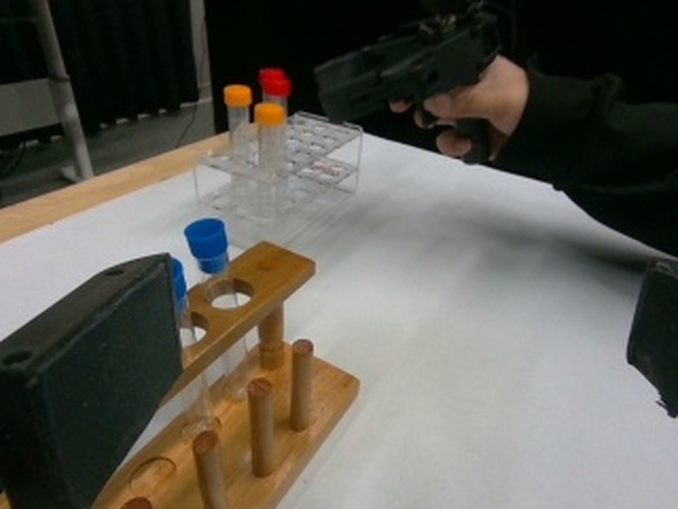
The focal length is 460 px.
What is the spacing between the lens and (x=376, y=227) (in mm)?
442

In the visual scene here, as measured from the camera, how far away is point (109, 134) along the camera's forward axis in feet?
7.517

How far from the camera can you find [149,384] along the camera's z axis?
8.2cm

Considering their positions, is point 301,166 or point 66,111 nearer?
point 301,166

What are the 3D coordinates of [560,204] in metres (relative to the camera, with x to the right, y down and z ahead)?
(0.251, -0.056, 0.509)

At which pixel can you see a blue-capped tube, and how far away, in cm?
[206, 242], 18.8 cm

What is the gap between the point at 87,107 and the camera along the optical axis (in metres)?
2.205

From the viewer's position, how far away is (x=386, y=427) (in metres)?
0.259

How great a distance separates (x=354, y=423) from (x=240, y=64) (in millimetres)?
1382

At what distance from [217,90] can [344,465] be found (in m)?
1.511

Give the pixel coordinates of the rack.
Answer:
[272, 391]

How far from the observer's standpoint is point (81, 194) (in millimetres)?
509

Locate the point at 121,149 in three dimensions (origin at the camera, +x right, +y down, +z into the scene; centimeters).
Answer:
(-98.9, -47.9, 214.4)

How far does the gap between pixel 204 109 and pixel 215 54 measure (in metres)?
1.288

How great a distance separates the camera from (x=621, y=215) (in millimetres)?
357

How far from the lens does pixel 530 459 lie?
24.6cm

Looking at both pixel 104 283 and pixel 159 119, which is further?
pixel 159 119

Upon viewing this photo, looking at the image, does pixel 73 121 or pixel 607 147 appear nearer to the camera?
pixel 607 147
